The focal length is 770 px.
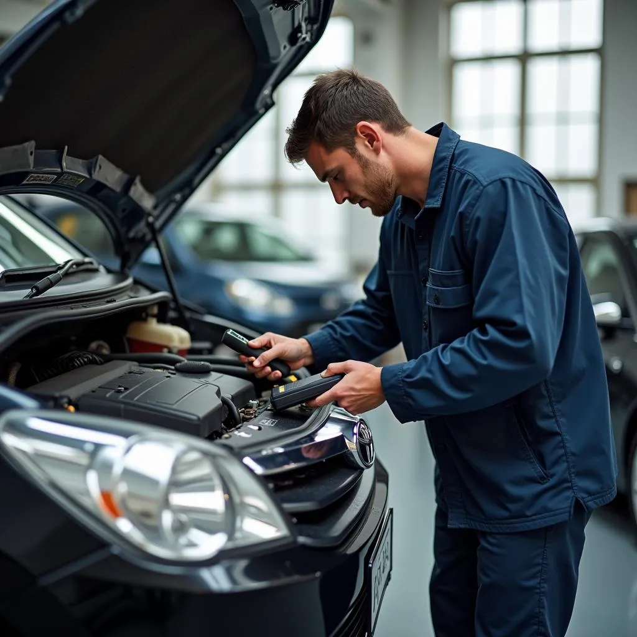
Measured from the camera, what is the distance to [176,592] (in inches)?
47.0

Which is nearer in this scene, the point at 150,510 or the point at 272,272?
the point at 150,510

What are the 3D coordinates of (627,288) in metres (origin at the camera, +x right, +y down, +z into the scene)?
(1.28, -0.12, 3.18)

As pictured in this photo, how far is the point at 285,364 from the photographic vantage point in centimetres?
209

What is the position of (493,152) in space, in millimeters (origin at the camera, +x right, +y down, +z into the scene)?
(376, -356, 1656)

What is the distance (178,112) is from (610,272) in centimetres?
213

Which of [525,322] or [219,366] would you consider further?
[219,366]

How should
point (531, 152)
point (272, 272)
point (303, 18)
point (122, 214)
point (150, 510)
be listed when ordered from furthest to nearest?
point (531, 152), point (272, 272), point (122, 214), point (303, 18), point (150, 510)

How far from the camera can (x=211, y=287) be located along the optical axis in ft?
19.1

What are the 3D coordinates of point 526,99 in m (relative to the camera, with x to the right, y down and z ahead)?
(3.34, -3.52, 12.38)

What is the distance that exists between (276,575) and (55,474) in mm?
394

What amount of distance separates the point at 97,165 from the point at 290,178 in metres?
11.6

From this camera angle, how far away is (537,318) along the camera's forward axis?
148 centimetres

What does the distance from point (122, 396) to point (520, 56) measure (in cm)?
1201

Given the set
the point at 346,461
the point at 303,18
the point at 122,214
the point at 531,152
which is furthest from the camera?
the point at 531,152

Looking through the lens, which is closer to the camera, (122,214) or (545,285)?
(545,285)

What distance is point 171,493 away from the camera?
1.24 m

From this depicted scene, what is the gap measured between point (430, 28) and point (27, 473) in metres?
12.3

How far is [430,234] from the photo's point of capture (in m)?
1.75

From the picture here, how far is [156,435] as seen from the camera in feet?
4.26

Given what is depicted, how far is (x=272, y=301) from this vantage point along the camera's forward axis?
5832 millimetres

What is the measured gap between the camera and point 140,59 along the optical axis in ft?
6.40

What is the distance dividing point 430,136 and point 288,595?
1.06m
